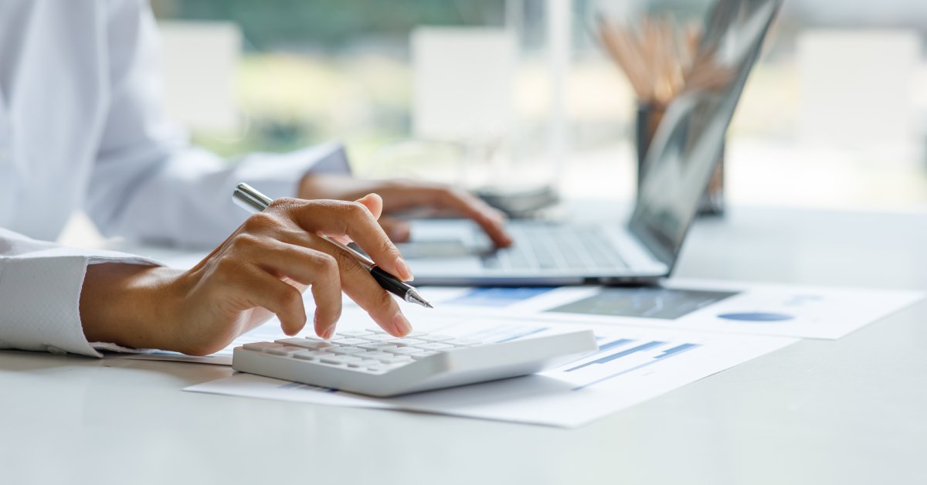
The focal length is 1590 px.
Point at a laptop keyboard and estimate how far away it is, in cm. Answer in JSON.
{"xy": [555, 250], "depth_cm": 107.4}
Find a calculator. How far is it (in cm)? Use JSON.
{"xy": [404, 360], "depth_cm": 68.7}
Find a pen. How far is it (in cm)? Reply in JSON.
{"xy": [378, 275], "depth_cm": 74.8}
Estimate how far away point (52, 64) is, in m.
1.15
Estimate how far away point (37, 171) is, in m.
1.13
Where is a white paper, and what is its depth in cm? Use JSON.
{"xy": [546, 391], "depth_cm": 68.9}
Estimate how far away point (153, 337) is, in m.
0.76
